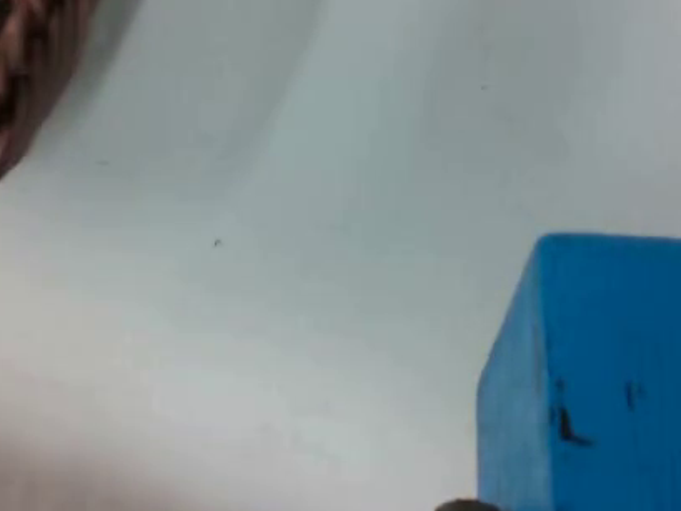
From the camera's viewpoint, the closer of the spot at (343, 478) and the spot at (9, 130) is the spot at (9, 130).
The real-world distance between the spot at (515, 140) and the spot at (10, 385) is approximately 16.6 centimeters.
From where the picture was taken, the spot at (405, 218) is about 30.4 centimeters away.
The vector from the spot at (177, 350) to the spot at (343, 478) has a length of 6.2 centimeters.
